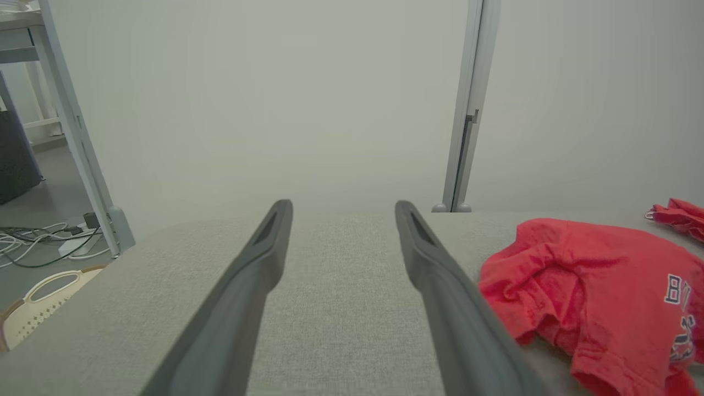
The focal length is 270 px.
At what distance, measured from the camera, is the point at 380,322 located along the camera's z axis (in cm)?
25.4

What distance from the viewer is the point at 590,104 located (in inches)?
25.53

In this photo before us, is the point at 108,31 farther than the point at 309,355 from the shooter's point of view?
Yes

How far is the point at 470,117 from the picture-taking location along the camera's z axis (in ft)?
2.243

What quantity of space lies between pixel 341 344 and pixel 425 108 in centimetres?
57.9

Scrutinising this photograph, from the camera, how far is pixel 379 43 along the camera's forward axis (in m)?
0.605

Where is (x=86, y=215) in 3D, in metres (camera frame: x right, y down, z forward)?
(-1.120, 0.103, 1.086)

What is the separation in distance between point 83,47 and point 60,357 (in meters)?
0.734

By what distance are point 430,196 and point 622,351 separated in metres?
0.601

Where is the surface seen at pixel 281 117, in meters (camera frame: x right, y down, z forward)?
(-0.177, -0.184, 0.674)

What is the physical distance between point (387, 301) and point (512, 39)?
2.138ft

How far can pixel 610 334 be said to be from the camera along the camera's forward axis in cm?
16.8

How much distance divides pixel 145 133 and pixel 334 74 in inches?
20.67

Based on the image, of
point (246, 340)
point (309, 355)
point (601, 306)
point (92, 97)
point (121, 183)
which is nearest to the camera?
point (246, 340)

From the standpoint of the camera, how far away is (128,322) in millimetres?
265

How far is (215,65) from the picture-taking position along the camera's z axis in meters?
0.627

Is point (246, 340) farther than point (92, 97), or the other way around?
point (92, 97)

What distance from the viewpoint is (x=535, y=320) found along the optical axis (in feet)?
0.671

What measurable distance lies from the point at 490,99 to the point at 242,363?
0.745 meters

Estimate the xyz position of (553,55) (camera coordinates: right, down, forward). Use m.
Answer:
(0.473, -0.317, 0.607)

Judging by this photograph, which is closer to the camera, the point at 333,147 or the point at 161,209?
the point at 333,147

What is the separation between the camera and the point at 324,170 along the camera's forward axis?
0.730 meters

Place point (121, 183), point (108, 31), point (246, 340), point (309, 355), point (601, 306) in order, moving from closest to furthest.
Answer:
point (246, 340) < point (601, 306) < point (309, 355) < point (108, 31) < point (121, 183)
